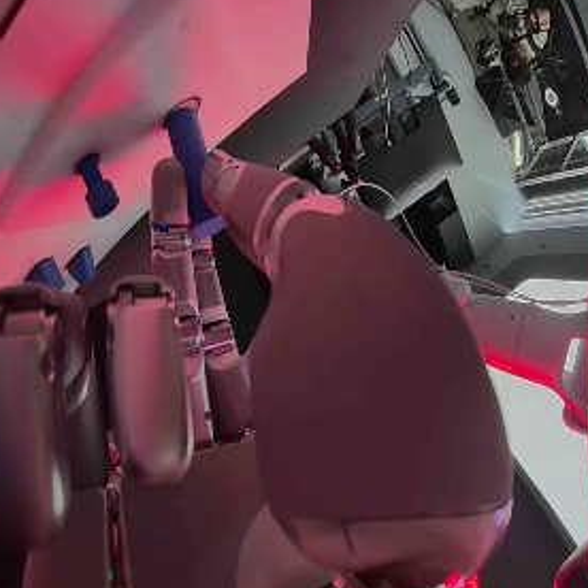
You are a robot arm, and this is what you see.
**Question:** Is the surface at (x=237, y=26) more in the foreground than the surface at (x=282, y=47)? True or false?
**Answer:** True

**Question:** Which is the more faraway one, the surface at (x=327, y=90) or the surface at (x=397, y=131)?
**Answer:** The surface at (x=397, y=131)

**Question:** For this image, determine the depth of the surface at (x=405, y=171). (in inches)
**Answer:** 52.5 inches

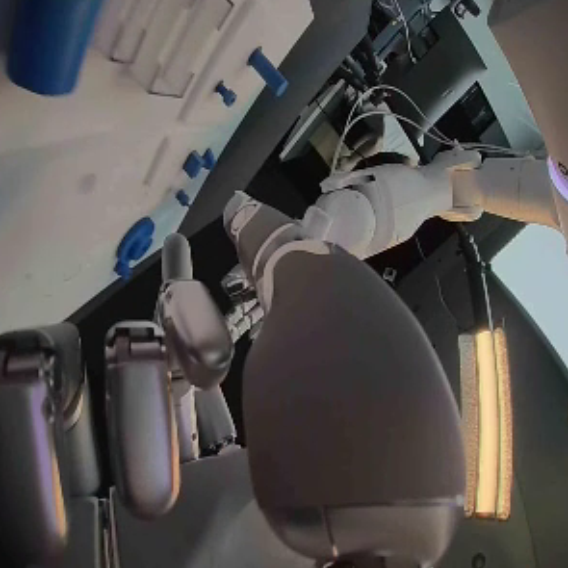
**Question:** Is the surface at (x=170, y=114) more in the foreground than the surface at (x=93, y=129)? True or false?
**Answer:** False

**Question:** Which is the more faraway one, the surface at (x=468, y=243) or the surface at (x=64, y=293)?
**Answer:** The surface at (x=468, y=243)

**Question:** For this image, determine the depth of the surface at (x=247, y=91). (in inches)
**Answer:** 11.3 inches

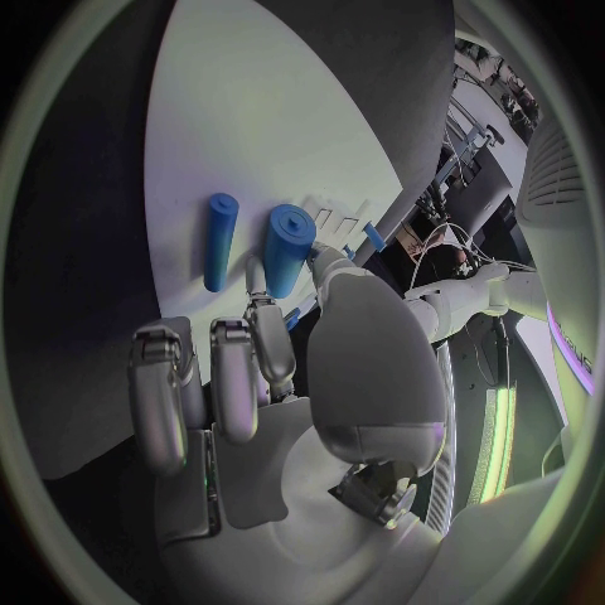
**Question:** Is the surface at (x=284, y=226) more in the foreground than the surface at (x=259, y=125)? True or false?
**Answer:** False

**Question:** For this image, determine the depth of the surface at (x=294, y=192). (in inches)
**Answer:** 4.3 inches

